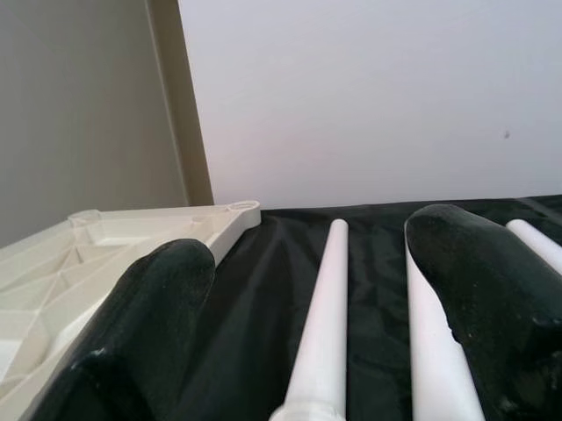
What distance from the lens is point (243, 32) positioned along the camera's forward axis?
2.029 feet

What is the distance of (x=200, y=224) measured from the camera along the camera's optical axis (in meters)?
0.590

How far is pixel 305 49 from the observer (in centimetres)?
60.4

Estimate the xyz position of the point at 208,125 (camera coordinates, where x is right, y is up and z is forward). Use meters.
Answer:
(-0.139, 0.152, 0.672)

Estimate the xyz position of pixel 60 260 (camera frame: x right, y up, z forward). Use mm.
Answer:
(-310, -75, 495)

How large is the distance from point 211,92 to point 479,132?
46.8cm

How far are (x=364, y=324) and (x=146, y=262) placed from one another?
27.7 cm

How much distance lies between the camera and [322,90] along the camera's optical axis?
0.616 metres

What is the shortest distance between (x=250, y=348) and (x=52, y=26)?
36.18 inches

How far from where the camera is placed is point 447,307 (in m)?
0.083

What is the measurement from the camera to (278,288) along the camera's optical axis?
1.377 ft

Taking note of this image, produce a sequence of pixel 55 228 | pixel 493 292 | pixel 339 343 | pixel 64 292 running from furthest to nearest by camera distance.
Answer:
pixel 55 228 > pixel 64 292 > pixel 339 343 > pixel 493 292

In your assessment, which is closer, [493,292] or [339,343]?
[493,292]

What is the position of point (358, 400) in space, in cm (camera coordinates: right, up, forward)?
(5.3, -13.4, 24.4)

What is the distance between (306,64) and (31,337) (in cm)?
53.5

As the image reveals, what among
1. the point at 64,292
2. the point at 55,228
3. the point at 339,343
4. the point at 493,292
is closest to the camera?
the point at 493,292

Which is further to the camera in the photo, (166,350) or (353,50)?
(353,50)

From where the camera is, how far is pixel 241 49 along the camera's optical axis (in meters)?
0.627

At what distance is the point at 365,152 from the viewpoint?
24.61 inches

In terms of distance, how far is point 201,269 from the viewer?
0.091 metres

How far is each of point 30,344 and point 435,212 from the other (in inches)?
13.69

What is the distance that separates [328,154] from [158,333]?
59.3 centimetres

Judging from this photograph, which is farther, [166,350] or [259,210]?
[259,210]
